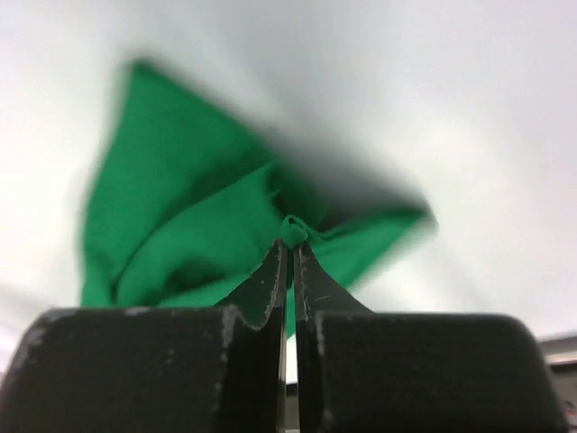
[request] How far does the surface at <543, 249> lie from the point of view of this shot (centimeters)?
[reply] 18.7 centimeters.
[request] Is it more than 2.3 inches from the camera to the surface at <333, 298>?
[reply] Yes.
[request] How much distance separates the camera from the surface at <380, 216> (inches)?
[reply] 7.6 inches.
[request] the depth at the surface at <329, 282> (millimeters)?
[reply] 102 millimeters.
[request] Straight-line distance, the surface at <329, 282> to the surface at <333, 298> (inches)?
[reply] 0.5 inches.
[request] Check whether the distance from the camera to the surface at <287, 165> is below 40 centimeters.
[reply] Yes.
